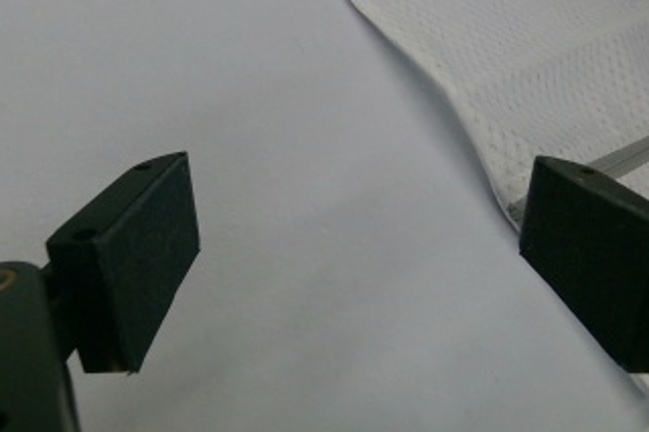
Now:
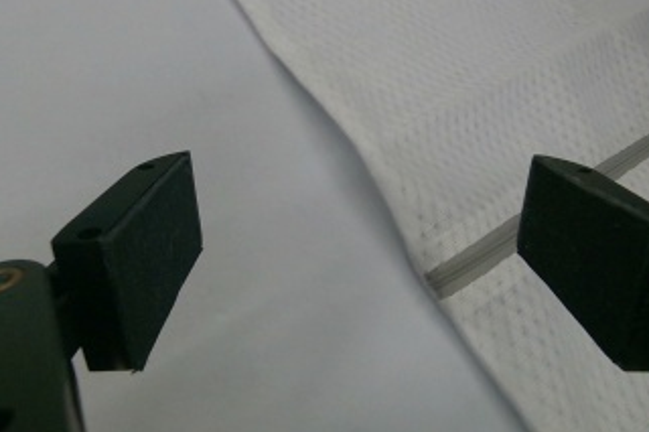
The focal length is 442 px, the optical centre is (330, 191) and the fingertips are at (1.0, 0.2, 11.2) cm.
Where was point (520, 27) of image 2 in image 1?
[582, 5]
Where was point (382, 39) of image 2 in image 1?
[457, 8]
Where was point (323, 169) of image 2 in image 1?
[406, 114]
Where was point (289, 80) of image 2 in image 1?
[375, 36]
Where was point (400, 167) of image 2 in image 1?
[484, 111]
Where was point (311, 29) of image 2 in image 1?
out of view
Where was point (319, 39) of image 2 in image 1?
[400, 5]
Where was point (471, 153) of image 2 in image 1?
[545, 107]
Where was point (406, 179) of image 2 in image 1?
[489, 123]
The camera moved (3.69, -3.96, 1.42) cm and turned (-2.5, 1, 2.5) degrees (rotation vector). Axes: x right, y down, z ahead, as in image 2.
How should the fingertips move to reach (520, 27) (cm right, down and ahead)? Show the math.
Same point in image 1: (582, 5)
Lens distortion: small
With the camera's turn undone = (582, 5) rotated by (2.5, -1, -2.5) degrees = (568, -27)
Disparity in y = -27 - 27 = -54 px
Pixels from centre = -27 - 191 = -218 px
Depth = (focal length × move down - pixels from centre × move ahead) / disparity = (442 × (-3.96) - (-218) × 1.42) / (-54) = (-1750.32 - (-309.56)) / (-54) = -1440.76 / (-54) = 26.7 cm
Right of the camera = (x - centre x) × depth / focal length = (520 - 330) × 26.7 / 442 = 11.5 cm
Down from the camera = (y - centre y) × depth / focal length = (27 - 191) × 26.7 / 442 = -9.9 cm
From the fingertips = (right, down, depth) - fingertips = (11.5, -9.9, 26.7) - (1.0, 0.2, 11.2) = (10.5, -10.1, 15.5) cm
Between the fingers? no
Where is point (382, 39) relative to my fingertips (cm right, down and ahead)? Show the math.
Same point in image 1: (457, 8)
Lens distortion: small
With the camera's turn undone = (457, 8) rotated by (2.5, -1, -2.5) degrees = (442, -19)
Disparity in x = 442 - 382 = 60 px
Pixels from centre = 442 - 330 = 112 px
Depth = (focal length × move right - pixels from centre × move ahead) / disparity = (442 × 3.69 - 112 × 1.42) / 60 = (1630.98 - 159.04) / 60 = 1471.94 / 60 = 24.5 cm
Right of the camera = (x - centre x) × depth / focal length = (382 - 330) × 24.5 / 442 = 2.9 cm
Down from the camera = (y - centre y) × depth / focal length = (39 - 191) × 24.5 / 442 = -8.4 cm
From the fingertips = (right, down, depth) - fingertips = (2.9, -8.4, 24.5) - (1.0, 0.2, 11.2) = (1.9, -8.6, 13.3) cm
Between the fingers? no
